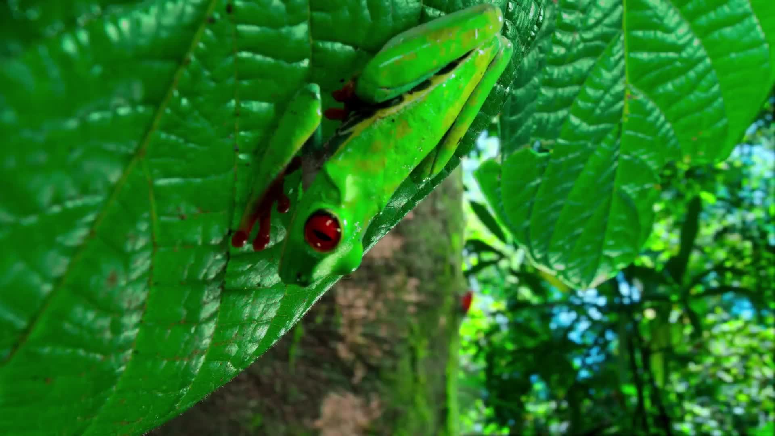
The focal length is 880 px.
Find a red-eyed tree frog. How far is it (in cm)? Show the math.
Pixel: (376, 139)
Edges: (260, 249), (499, 9)
Span in the image = √((499 - 260)² + (249 - 9)²) = 339 px
Actual span ≈ 5.3 cm
Depth = focal length × actual span / span in the image = 880 × 5.3 / 339 = 13.8 cm
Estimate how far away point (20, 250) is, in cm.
9.3
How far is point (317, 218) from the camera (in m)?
0.129
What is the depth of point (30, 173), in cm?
9.2
